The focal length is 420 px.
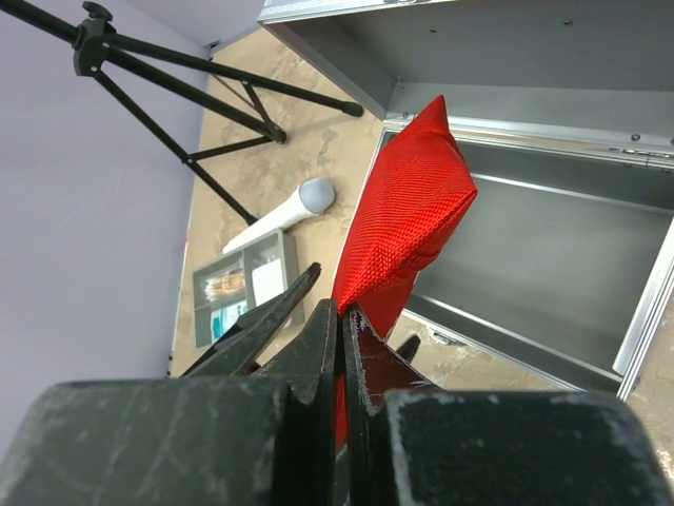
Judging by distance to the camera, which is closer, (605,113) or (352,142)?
(605,113)

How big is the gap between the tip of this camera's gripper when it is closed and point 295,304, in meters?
0.058

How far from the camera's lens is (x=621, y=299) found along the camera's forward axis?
355mm

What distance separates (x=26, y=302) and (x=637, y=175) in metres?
0.819

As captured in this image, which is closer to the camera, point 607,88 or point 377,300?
point 377,300

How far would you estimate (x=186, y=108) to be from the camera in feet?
2.851

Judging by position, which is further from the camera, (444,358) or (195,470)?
(444,358)

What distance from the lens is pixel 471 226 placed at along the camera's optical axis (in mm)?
450

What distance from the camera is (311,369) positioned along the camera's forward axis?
0.083m

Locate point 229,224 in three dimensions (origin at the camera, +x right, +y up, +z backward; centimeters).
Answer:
(-20.5, 6.2, -72.8)

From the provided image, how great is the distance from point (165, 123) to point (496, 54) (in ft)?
2.425

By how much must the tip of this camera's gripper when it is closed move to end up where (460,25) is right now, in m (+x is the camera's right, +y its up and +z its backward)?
(0.074, 0.165, -0.109)

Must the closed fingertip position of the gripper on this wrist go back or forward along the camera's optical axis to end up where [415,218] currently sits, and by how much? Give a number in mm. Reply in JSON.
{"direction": "back", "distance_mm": 21}

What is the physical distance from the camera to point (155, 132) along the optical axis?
50.7 centimetres

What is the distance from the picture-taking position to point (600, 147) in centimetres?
27.3

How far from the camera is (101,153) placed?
2.436 ft

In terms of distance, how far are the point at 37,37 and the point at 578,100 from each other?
807 mm

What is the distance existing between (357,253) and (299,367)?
0.058 m

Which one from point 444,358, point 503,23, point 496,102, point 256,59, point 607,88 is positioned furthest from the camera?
point 256,59

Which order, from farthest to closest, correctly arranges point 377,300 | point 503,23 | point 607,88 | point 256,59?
point 256,59
point 607,88
point 503,23
point 377,300

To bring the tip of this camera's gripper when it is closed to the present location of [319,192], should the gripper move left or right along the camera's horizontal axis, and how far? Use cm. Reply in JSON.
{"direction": "left", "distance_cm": 3.3}

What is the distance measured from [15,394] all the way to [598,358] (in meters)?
0.810

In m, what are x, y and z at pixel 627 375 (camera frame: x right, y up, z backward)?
(0.172, -0.071, -0.250)

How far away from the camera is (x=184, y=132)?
865mm

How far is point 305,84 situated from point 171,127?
0.350m

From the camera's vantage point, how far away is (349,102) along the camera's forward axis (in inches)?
21.92

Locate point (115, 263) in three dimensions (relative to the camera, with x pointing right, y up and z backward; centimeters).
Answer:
(-42.7, -0.7, -76.3)
